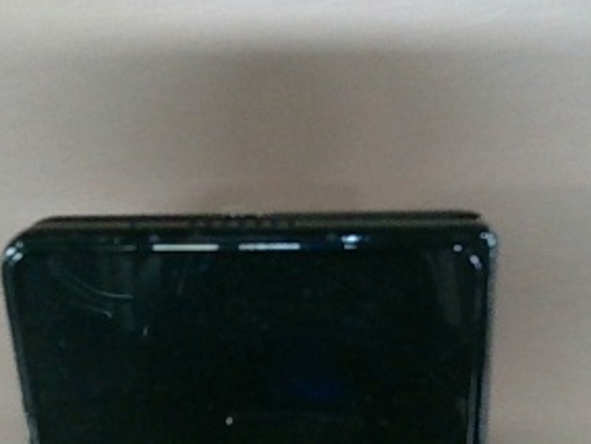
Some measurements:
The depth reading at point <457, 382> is 4.5 in.
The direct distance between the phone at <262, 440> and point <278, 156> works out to 3.1 in.
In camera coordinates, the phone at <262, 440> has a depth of 4.7 in.
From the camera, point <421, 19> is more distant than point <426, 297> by 2.4 in.
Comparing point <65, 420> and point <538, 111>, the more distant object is point <538, 111>.
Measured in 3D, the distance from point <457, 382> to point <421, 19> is 3.4 in.
